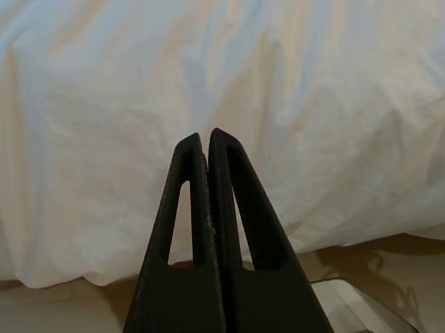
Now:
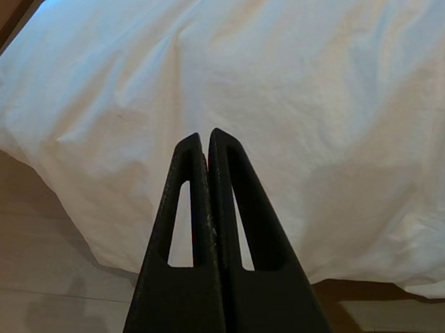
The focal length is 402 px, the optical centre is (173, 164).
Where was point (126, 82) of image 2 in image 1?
out of view
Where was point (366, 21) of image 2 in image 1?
[194, 33]
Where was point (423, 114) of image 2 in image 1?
[244, 116]
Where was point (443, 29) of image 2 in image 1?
[255, 42]
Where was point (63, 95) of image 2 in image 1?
out of view
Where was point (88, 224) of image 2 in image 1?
out of view
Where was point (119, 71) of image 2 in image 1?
out of view
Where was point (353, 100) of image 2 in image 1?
[187, 107]
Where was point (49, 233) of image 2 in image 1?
out of view
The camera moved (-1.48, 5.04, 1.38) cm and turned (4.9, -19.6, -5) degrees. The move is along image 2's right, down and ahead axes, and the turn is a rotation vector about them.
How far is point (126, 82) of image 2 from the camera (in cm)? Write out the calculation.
In image 1: out of view, so can't triangulate
Depth ≈ 48.6 cm
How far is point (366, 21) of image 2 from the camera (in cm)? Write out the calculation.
In image 1: (194, 33)
Lens distortion: small
Corrected for the turn = (194, 33) rotated by (-4.9, 19.6, 5) degrees = (349, 70)
Disparity in y = 70 − 21 = 49 px
Pixels from centre = 70 − 164 = -94 px
Depth = (focal length × move down − pixels from centre × move ahead) ÷ disparity = (402 × 5.04 − (-94) × 1.38) ÷ 49 = (2026.08 − (-129.72)) ÷ 49 = 2155.8 ÷ 49 = 44.0 cm
